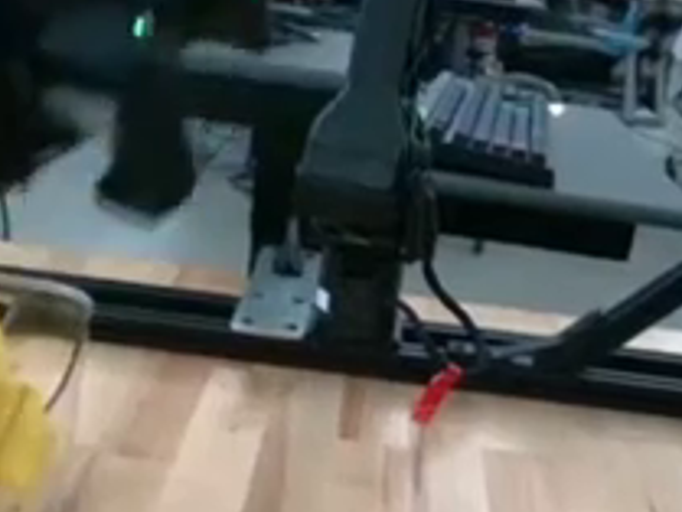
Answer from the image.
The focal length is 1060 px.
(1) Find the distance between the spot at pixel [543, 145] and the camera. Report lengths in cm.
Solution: 115.8 centimeters
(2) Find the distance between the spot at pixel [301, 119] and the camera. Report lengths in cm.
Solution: 100.4 centimeters
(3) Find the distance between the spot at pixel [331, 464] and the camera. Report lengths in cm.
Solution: 59.6 centimeters
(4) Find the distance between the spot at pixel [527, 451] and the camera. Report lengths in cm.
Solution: 63.7 centimeters
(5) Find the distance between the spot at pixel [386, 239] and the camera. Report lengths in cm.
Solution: 69.3 centimeters
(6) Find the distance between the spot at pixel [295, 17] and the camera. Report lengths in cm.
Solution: 129.9 centimeters
